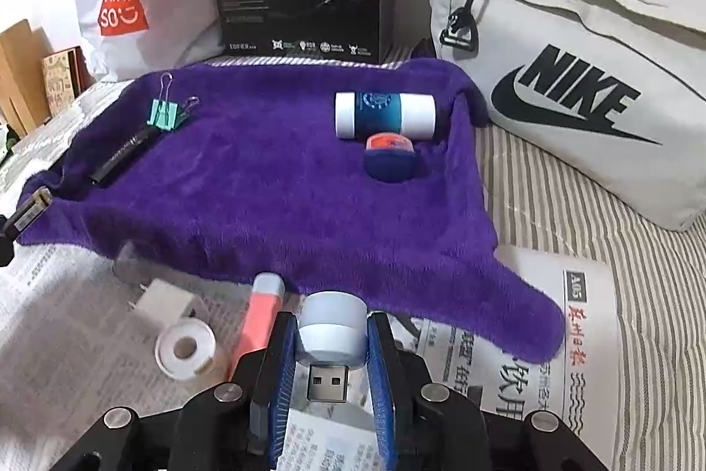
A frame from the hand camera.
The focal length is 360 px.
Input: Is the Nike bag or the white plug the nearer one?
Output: The white plug.
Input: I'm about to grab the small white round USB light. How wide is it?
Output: 21 mm.
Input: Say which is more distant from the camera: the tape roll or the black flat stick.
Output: The black flat stick.
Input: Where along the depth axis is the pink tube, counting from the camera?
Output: 174 mm.
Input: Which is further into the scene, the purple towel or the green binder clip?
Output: The green binder clip.
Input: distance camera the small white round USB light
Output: 105 mm.
